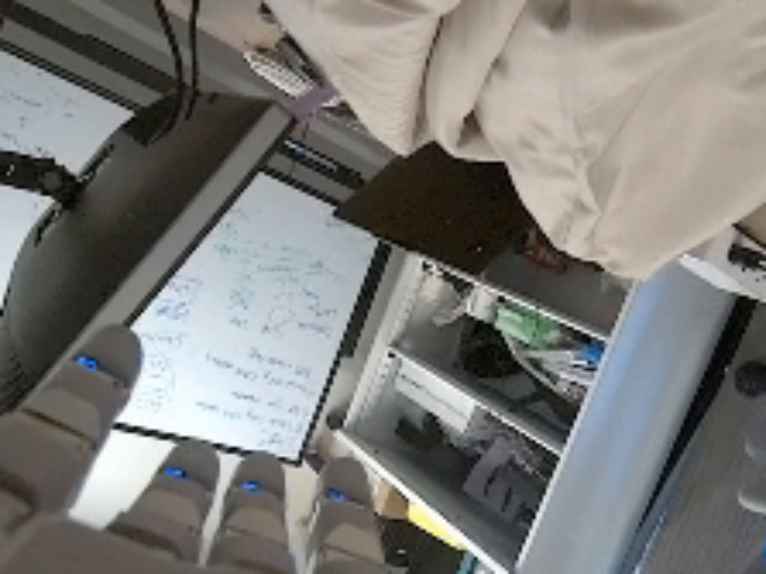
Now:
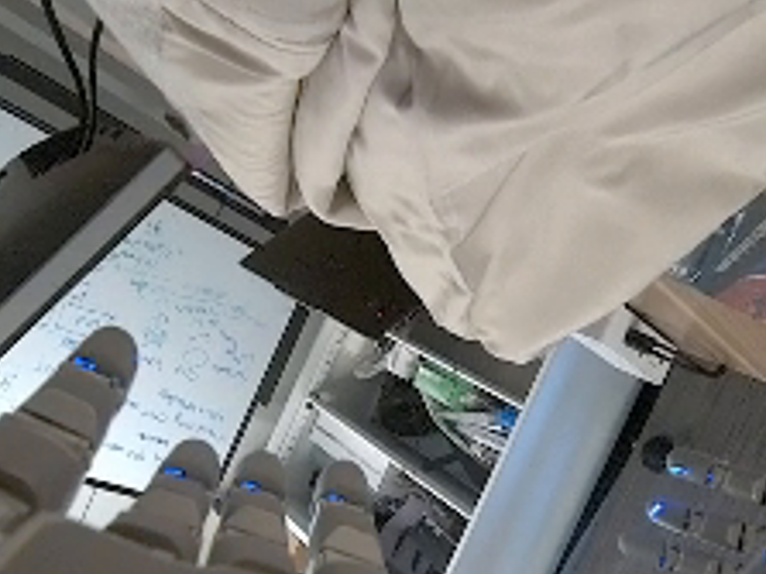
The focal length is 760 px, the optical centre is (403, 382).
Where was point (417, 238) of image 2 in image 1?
[546, 162]
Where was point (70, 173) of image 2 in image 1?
[176, 141]
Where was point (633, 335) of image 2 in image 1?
[737, 250]
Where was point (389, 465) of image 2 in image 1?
[475, 407]
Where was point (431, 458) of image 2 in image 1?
[515, 399]
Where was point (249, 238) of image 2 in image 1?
[329, 197]
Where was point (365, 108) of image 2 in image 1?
[513, 34]
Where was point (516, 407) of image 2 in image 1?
[603, 340]
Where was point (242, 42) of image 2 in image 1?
out of view
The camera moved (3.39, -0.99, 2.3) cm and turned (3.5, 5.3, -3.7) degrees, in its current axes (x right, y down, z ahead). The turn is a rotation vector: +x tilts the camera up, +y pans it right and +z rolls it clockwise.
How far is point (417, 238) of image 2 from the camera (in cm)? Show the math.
Same point in image 1: (546, 162)
Lens distortion: small, but non-square pixels can throw off triangulation
Estimated depth ≈ 36.0 cm
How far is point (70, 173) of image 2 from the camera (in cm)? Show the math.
Same point in image 1: (176, 141)
Lens distortion: small, but non-square pixels can throw off triangulation
Estimated depth ≈ 66.5 cm
